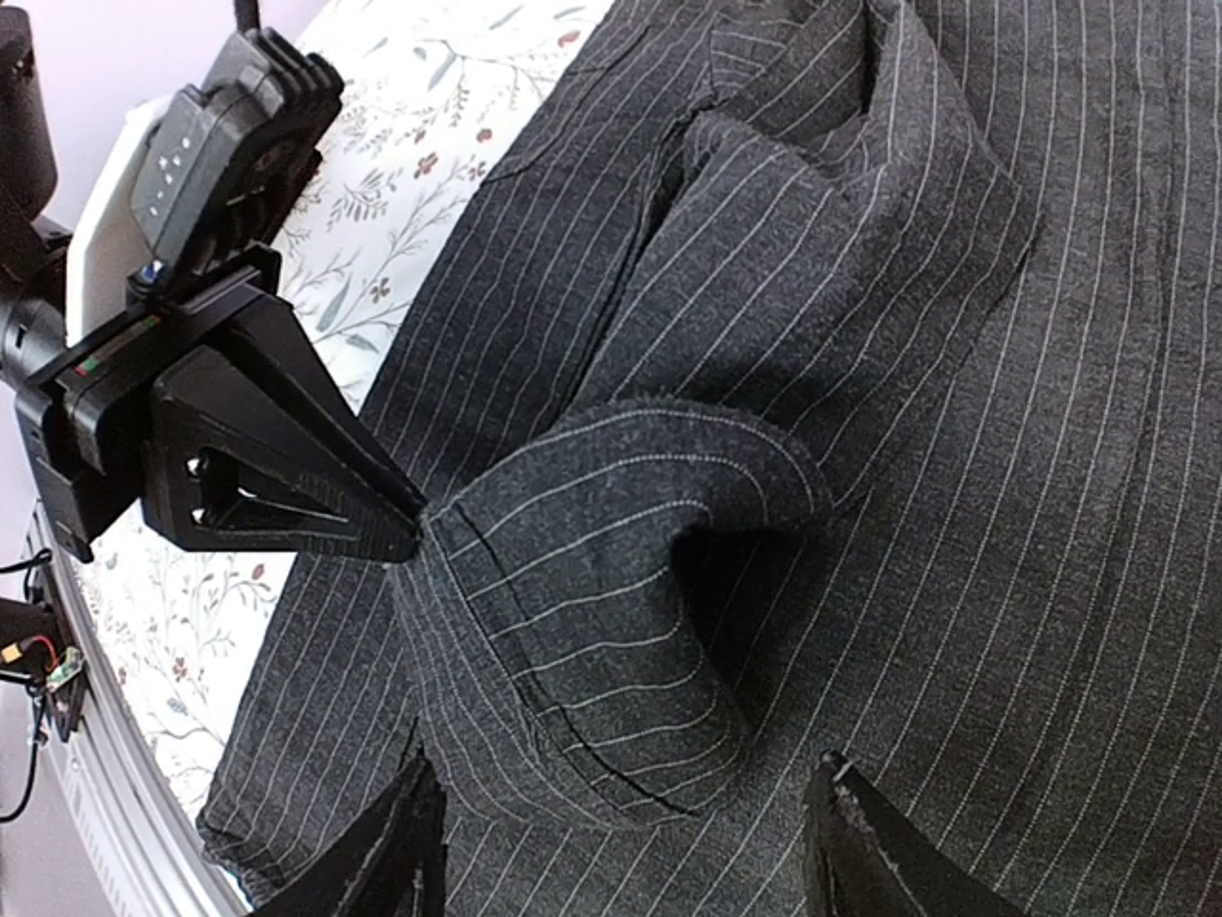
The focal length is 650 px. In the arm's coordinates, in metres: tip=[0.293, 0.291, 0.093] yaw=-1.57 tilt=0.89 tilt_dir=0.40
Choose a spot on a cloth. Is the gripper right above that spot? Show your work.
Cloth: at (795, 396)
Spot straight below the gripper: (737, 748)
Error right in the image ≈ 0.024 m
Error up in the image ≈ 0.087 m
Image right, in the arm's axes = (cos(yaw), sin(yaw)) = (cos(-1.57), sin(-1.57)) = (0.001, -1.000)
Image up, in the arm's axes = (-sin(yaw), cos(yaw)) = (1.000, 0.001)
Move = error right × image right + error up × image up = 0.024 × (0.001, -1.000) + 0.087 × (1.000, 0.001) = (0.087, -0.024) m
New position = tip + move = (0.293, 0.291) + (0.087, -0.024) = (0.380, 0.267) m
Length of the move = √(0.087² + (-0.024)²) = 0.090 m
Lined up (within 0.02 m)? 0.090 ≥ 0.02, so no
